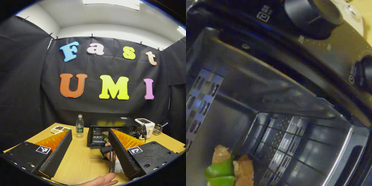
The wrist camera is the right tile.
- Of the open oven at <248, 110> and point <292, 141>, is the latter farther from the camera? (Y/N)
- N
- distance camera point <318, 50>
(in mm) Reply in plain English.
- In this image, the depth of point <318, 50> is roughly 100 mm.
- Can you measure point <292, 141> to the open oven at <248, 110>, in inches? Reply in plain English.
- The Euclidean distance from point <292, 141> to the open oven at <248, 110> measures 6.2 in.
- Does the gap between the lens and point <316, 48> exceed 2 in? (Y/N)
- Y
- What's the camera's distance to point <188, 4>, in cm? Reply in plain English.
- Measured from the camera, point <188, 4> is 54.6 cm away.
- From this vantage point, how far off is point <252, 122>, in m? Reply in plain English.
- Relative to the camera, point <252, 122> sits at a depth of 0.336 m.
